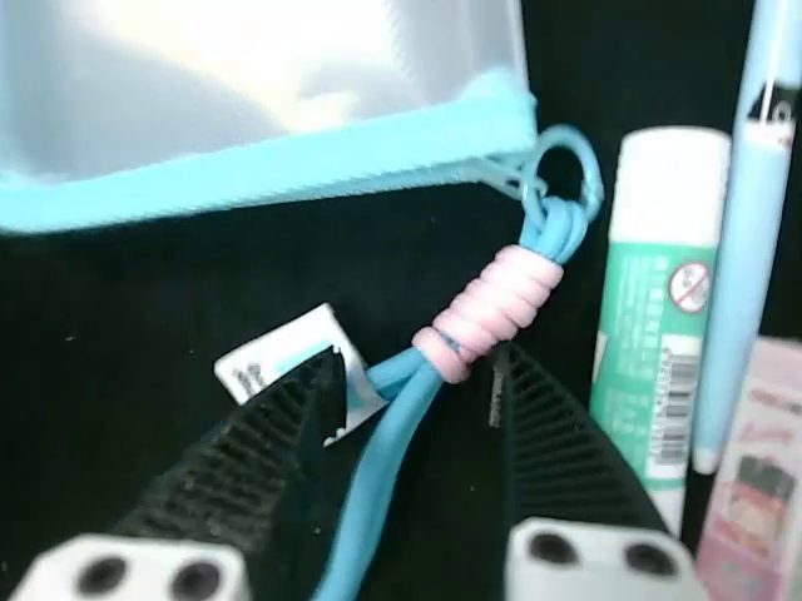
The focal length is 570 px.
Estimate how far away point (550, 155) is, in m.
0.136
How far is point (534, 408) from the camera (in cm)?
10.8
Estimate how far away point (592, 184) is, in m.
0.130
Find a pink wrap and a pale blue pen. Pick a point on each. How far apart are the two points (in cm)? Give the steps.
Pink wrap: at (495, 308), depth ≈ 12.9 cm
Pale blue pen: at (752, 188), depth ≈ 11.8 cm
Offset in the image plane ≈ 5.7 cm
Depth offset = 12.9 - 11.8 = 1.1 cm
Straight-line distance = √(offset in the image plane² + depth offset²) = √(5.7² + 1.1²) = 5.8 cm
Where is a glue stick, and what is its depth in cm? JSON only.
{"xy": [658, 313], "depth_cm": 11.7}
